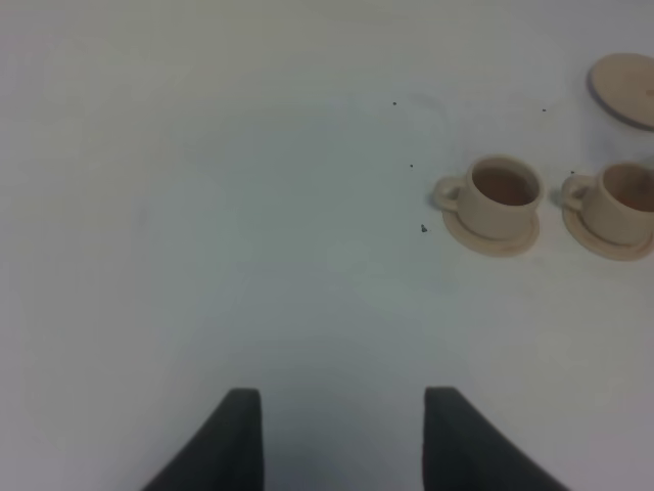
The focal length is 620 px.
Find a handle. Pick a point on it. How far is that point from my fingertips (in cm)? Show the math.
Where the fingertips would meet: at (349, 400), depth ≈ 12.4 cm
Handle: at (446, 184), depth ≈ 46.3 cm
Ahead = object depth - fingertip depth = 46.3 - 12.4 = 33.9 cm
Right of the fingertips ≈ 8.1 cm
Down from the fingertips ≈ -7.8 cm
Straight-line distance = √(ahead² + right² + down²) = √(33.9² + 8.1² + (-7.8)²) = 35.7 cm
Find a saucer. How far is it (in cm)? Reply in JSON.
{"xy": [516, 246], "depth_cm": 46.2}
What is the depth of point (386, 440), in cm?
36.3
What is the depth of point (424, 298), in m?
0.431
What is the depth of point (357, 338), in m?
0.406
